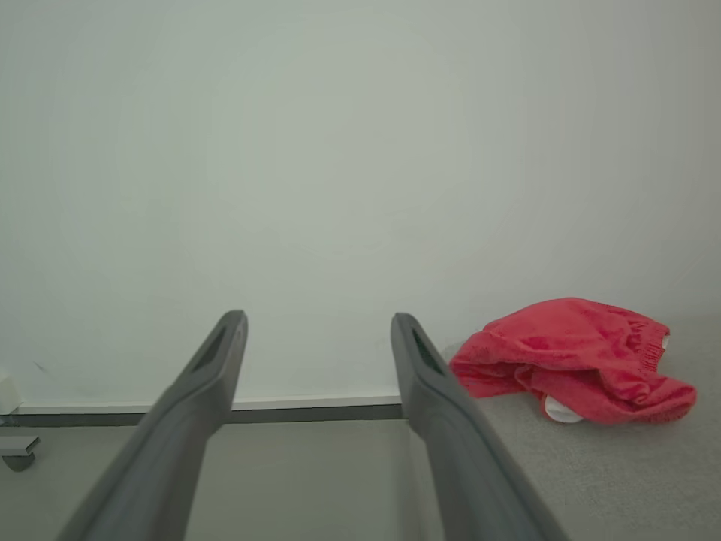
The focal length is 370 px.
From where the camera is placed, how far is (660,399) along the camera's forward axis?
27.8 cm

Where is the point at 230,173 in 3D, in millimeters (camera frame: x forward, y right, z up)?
(664, -240, 178)

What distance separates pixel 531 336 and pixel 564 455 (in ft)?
0.33

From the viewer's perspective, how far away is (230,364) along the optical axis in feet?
0.29

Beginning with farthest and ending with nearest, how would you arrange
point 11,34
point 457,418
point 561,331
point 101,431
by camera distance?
point 101,431, point 11,34, point 561,331, point 457,418

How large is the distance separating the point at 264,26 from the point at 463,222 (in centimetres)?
46.4

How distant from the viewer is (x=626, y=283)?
0.73 metres

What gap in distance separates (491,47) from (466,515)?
0.69 m

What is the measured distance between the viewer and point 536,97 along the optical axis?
631 millimetres

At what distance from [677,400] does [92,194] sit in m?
0.89

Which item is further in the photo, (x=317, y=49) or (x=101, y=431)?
(x=101, y=431)

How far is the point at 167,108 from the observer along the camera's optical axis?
62.7 centimetres

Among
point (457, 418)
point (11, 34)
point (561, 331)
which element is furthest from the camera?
point (11, 34)

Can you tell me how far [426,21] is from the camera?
0.60 m

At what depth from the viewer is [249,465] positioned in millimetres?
717

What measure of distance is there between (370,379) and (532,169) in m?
0.51

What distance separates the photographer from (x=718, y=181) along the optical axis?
2.193 ft

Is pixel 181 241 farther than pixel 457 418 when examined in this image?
Yes

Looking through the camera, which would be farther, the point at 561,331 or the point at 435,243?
the point at 435,243

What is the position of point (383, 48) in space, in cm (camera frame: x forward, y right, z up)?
(60.7, 3.3, 35.0)

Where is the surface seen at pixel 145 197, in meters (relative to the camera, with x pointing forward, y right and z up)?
(0.674, -0.414, 0.142)

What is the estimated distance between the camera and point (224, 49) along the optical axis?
602 millimetres

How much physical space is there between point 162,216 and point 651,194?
2.906 feet
